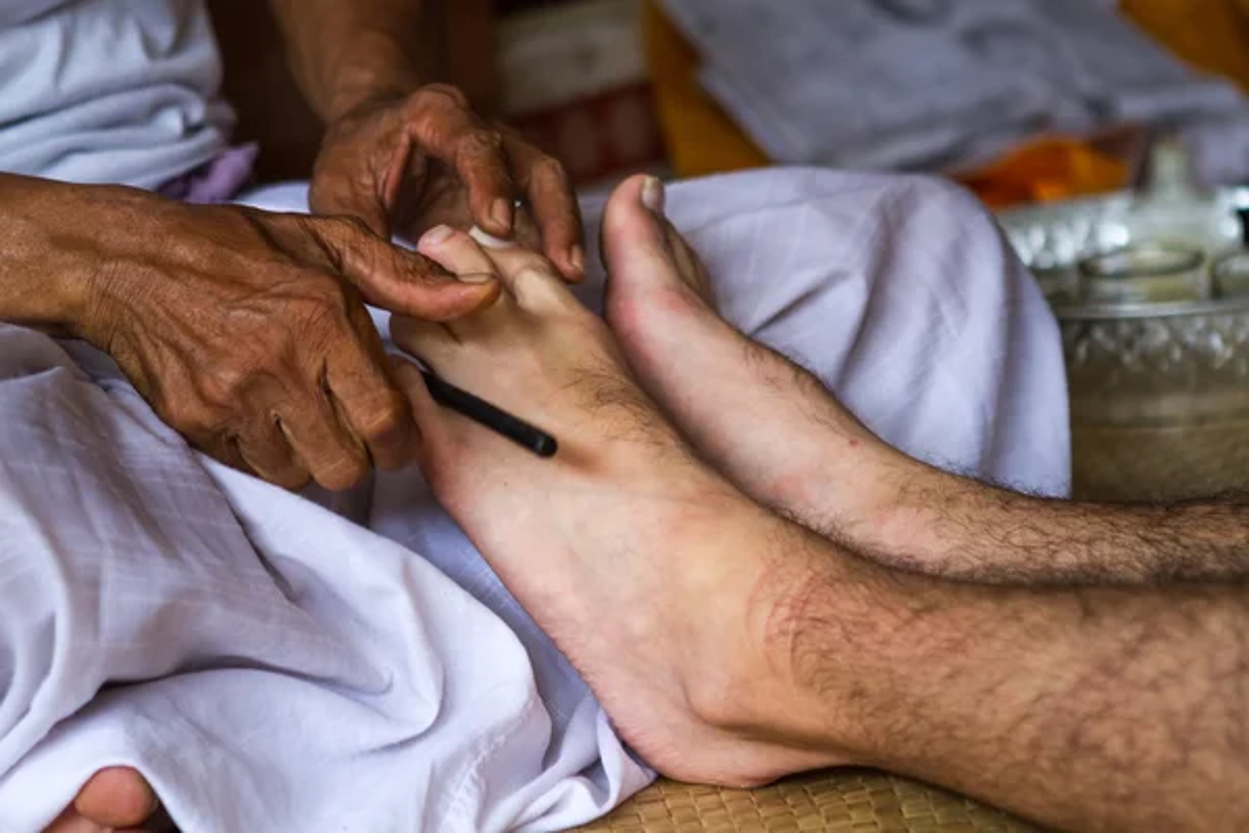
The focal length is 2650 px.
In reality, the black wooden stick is 0.3 inches wide.
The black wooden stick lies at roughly 39.9 inches from the camera.
